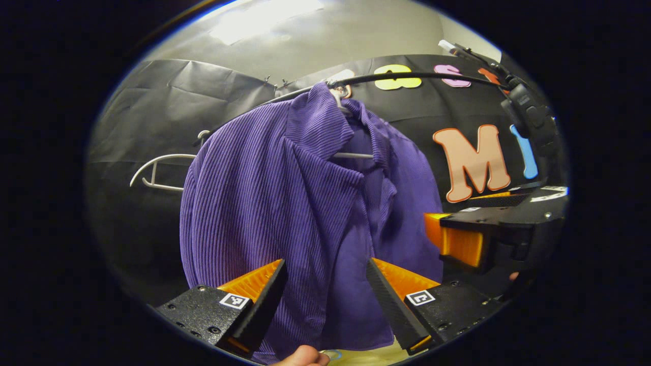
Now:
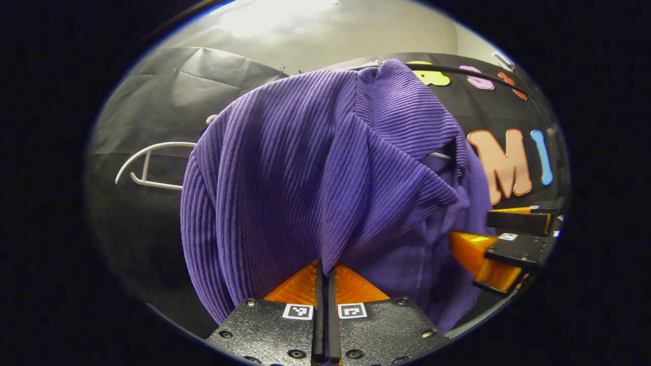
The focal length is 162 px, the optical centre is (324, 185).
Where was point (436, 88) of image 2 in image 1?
[406, 91]
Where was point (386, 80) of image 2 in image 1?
[312, 102]
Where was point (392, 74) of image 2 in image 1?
[317, 96]
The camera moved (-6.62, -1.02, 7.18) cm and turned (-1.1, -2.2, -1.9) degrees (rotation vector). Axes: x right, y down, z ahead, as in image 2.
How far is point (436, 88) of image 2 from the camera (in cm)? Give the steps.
Match in image 1: (406, 91)
Lens distortion: too large to triangulate
Estimated depth: about 43.3 cm
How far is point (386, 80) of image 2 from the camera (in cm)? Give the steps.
Match in image 1: (312, 102)
Lens distortion: too large to triangulate
Estimated depth: about 11.7 cm
